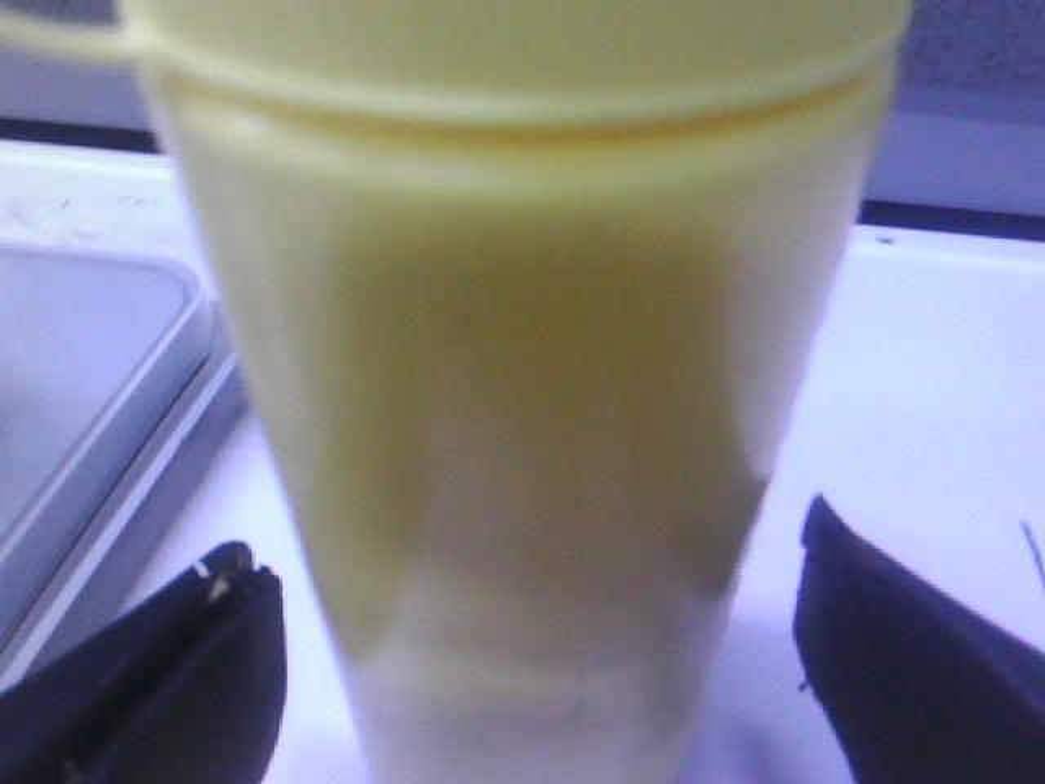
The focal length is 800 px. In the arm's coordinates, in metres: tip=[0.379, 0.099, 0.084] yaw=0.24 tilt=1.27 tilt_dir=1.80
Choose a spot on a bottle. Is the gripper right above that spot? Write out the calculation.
Bottle: at (523, 325)
Spot straight below the gripper: (538, 594)
Offset right in the picture ≈ -0.003 m
Offset up in the picture ≈ 0.010 m
Picture right, in the arm's axes = (cos(yaw), sin(yaw)) = (cos(0.24), sin(0.24)) = (0.971, 0.238)
Picture up, in the arm's axes = (-sin(yaw), cos(yaw)) = (-0.238, 0.971)
Move = offset right × picture right + offset up × picture up = -0.003 × (0.971, 0.238) + 0.010 × (-0.238, 0.971) = (-0.005, 0.009) m
Target = tip + move = (0.379, 0.099) + (-0.005, 0.009) = (0.374, 0.108) m
Length of the move = √((-0.005)² + 0.009²) = 0.010 m
Lined up (within 0.02 m)? 0.010 < 0.02, so yes
